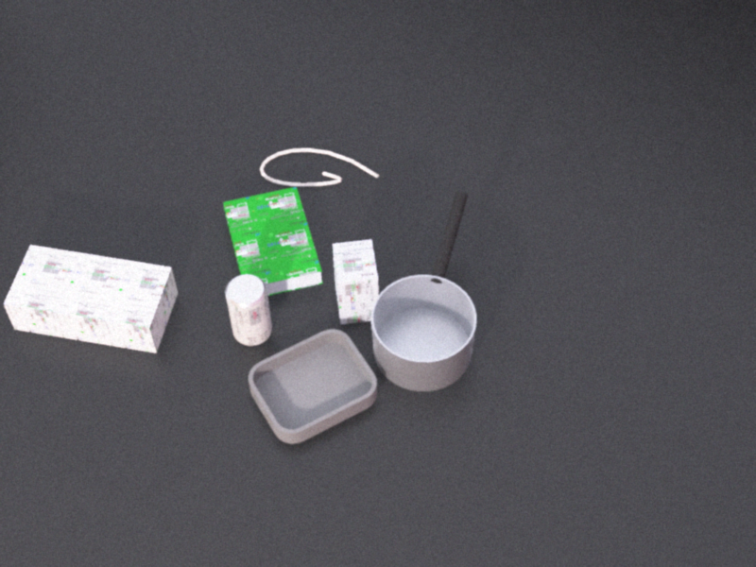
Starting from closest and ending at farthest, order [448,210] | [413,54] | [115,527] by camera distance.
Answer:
[115,527]
[448,210]
[413,54]

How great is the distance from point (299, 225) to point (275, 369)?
0.920ft

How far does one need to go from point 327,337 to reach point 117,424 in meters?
0.370

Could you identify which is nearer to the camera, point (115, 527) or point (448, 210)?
point (115, 527)

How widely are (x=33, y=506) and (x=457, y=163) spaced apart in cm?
97.4

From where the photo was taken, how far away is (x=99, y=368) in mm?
2056

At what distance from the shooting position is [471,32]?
251.1cm

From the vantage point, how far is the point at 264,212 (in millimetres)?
2199

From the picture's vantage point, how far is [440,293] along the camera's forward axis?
2.067 meters

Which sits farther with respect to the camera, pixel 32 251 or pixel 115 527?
pixel 32 251

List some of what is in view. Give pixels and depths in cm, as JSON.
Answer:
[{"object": "box", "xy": [355, 280], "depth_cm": 200.2}, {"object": "can", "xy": [249, 309], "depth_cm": 198.6}]

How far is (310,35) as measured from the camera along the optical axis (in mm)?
2511

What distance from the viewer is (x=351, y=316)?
2.084 m

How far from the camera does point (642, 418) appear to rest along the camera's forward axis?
1989 mm

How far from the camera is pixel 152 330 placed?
2030 mm

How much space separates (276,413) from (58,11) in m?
1.080

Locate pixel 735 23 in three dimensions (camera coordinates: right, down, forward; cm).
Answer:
(73.1, -53.2, 251.8)

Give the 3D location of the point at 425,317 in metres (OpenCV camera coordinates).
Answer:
(0.081, 0.059, 2.102)
